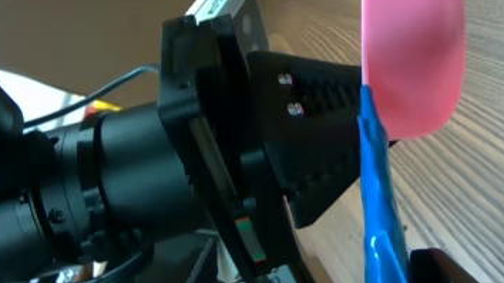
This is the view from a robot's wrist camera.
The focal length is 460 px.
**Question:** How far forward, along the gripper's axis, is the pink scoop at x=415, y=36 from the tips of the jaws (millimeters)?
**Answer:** Close to 71 mm.

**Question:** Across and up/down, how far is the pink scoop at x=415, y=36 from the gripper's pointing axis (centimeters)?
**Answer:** Go 3.0 cm right and 2.8 cm up.

